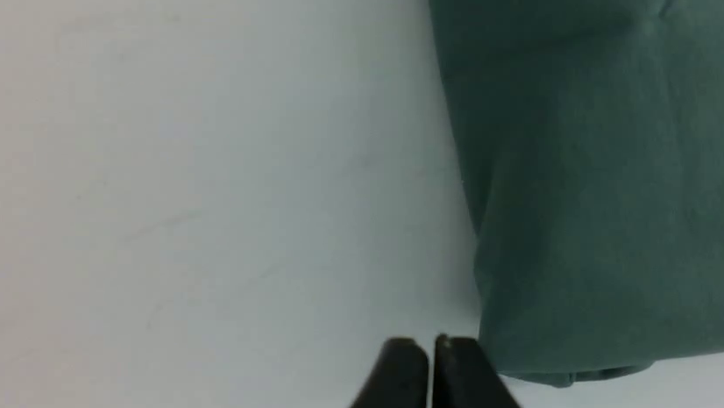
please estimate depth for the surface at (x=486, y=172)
roughly 26.0 centimetres

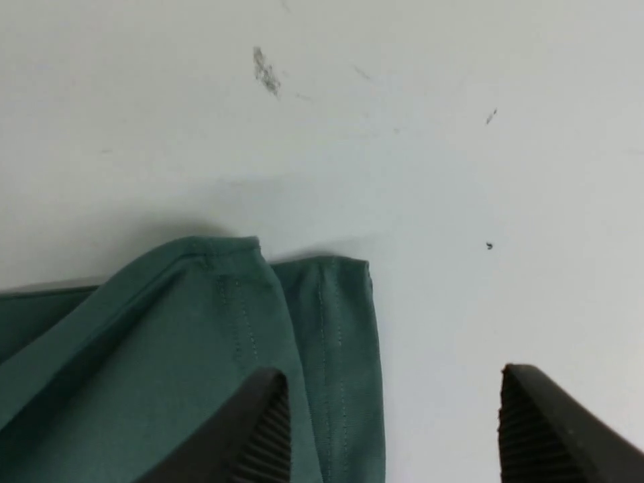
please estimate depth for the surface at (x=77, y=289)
roughly 24.9 centimetres

